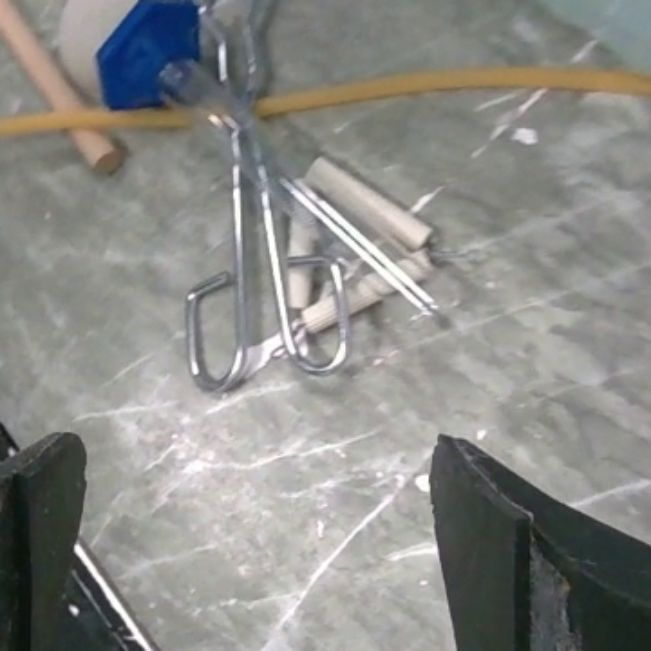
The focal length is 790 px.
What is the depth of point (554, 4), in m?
0.289
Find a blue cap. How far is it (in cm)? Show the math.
Position in the image: (152, 42)
Edges: (107, 106), (192, 0)
Apparent size = sqrt((192 - 107)^2 + (106 - 0)^2) = 136 px
Real size: about 5.6 cm
Distance = focal length * real size / apparent size = 790 * 5.6 / 136 = 32.5 cm
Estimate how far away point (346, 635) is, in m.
0.311
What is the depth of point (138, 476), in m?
0.345
